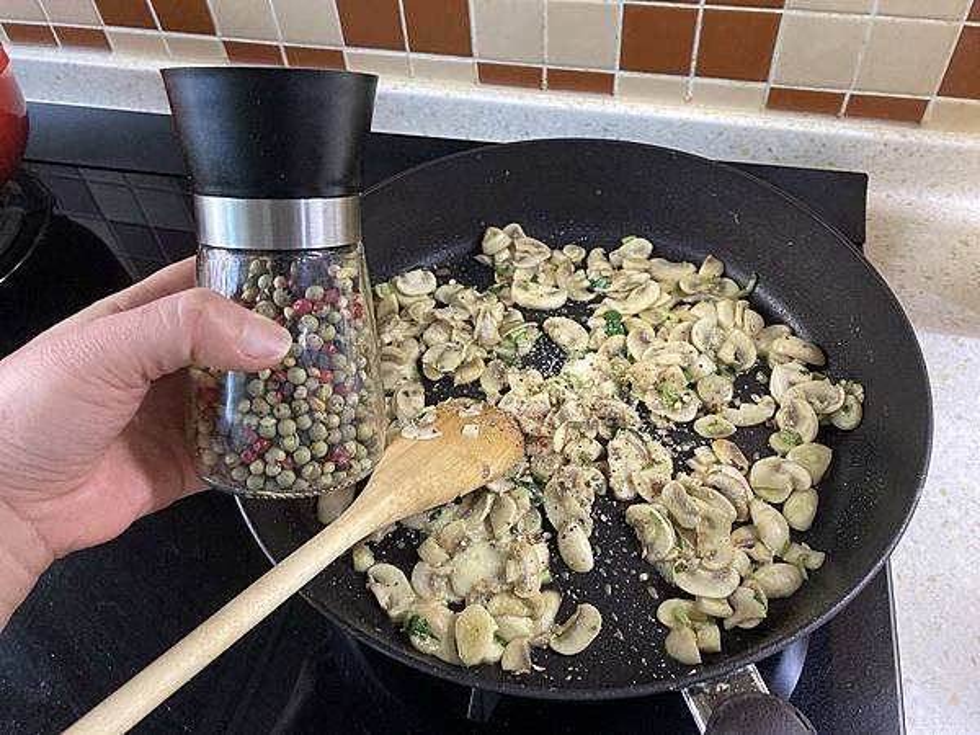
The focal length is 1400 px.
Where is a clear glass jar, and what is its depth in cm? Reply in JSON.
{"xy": [304, 387], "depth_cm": 45.7}
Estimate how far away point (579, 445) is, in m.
0.541
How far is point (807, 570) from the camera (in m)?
0.504
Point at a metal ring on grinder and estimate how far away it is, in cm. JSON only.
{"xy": [278, 222], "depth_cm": 44.0}
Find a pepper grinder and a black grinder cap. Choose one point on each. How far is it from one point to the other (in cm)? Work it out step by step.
Pepper grinder: at (283, 273), depth ≈ 45.0 cm
Black grinder cap: at (271, 129), depth ≈ 42.1 cm
Gap across the image ≈ 4.1 cm
Depth gap = 45.0 − 42.1 = 2.9 cm
Total distance = √(gap across the image² + depth gap²) = √(4.1² + 2.9²) = 5.0 cm
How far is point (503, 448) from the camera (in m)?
0.524
